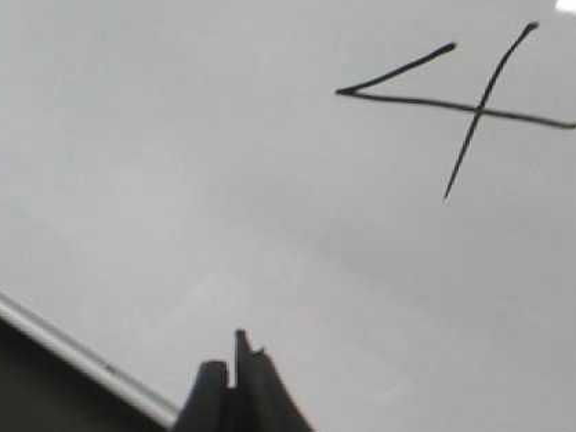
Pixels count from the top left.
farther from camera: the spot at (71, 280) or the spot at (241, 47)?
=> The more distant is the spot at (71, 280).
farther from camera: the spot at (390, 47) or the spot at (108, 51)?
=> The more distant is the spot at (108, 51).
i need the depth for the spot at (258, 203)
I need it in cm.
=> Close to 40.1 cm.
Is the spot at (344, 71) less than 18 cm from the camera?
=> no
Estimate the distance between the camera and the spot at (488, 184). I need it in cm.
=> The camera is 35.0 cm from the spot at (488, 184).
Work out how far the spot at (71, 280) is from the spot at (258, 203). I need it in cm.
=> Straight line: 16.3 cm.
